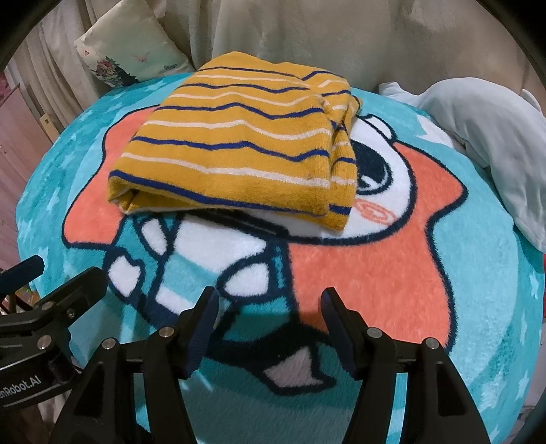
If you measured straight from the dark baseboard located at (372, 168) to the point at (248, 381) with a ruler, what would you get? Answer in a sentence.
I don't see any dark baseboard in this image.
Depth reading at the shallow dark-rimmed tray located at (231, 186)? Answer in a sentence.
There isn't a shallow dark-rimmed tray in this view.
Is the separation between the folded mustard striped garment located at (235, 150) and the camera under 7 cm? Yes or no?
No
